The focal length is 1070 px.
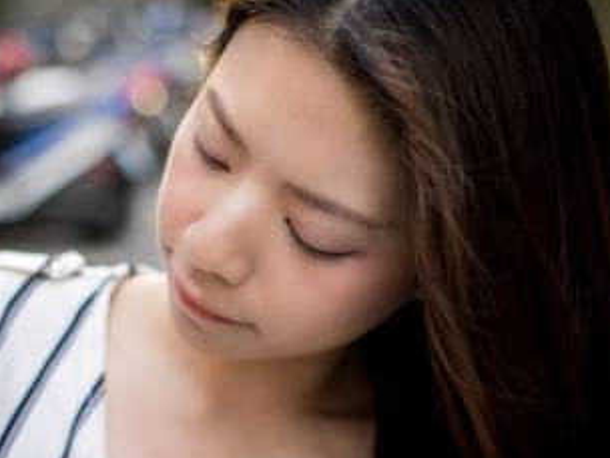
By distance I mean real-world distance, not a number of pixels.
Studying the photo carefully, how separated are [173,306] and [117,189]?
5.95 metres

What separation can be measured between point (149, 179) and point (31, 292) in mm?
8416

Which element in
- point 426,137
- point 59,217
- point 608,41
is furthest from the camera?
point 608,41

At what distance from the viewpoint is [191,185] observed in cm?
132

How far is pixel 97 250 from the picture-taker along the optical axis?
23.5 ft

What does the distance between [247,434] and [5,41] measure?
7.05 meters

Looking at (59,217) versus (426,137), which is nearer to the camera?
(426,137)

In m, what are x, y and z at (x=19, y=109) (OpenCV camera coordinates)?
(-1.92, -0.81, 7.10)

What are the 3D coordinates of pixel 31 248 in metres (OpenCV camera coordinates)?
(-1.83, 0.12, 7.05)

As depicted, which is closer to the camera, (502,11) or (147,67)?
(502,11)

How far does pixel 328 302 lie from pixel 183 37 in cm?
1966

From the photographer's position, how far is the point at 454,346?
1.37 m

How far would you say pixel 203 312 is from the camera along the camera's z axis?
134 cm

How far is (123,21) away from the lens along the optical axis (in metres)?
19.2

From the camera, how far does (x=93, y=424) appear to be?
1433 mm

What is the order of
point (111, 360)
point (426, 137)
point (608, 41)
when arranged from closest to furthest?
point (426, 137), point (111, 360), point (608, 41)

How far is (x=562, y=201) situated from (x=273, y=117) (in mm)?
388

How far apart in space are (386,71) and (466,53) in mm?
98

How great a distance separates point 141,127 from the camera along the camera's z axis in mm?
8875

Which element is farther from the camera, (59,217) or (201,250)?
(59,217)

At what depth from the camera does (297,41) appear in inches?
51.4

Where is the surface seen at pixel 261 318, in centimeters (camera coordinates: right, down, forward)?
(-5, 11, 131)

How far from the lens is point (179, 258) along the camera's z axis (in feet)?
4.33
